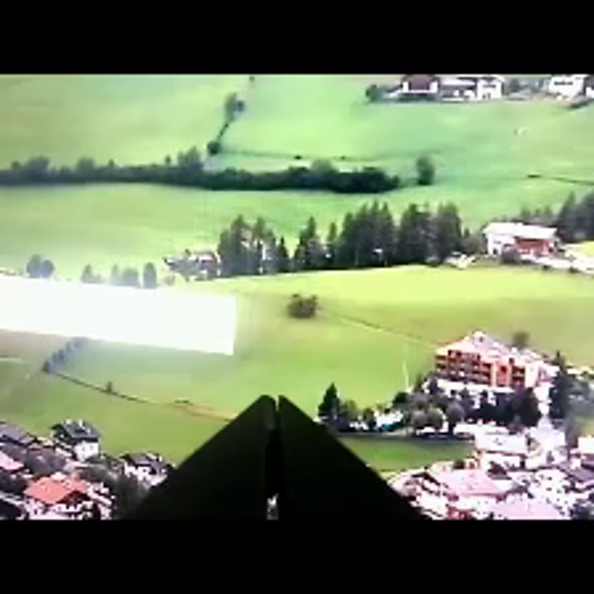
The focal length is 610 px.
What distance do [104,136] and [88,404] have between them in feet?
0.56

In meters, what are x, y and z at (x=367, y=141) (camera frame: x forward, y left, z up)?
(0.347, -0.062, 0.107)

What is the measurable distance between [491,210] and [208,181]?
0.16 metres

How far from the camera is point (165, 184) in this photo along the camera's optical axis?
0.37 m

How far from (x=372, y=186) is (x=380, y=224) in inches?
0.86

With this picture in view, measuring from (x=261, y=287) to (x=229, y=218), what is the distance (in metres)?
0.05

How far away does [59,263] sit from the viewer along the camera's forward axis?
385 millimetres

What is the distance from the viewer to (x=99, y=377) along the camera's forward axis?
0.40 meters

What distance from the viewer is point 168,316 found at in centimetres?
38.1

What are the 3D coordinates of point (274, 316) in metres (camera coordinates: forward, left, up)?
(0.372, -0.010, 0.008)

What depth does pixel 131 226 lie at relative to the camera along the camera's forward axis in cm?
37.4

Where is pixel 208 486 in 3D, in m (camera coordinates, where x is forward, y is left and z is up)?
(0.133, 0.011, -0.034)

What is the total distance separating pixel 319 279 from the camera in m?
0.36

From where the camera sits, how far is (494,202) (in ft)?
1.12

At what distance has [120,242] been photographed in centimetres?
37.7

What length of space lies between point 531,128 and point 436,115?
0.05 m

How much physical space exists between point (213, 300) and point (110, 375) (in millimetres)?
85

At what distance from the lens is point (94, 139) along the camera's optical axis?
36.9cm
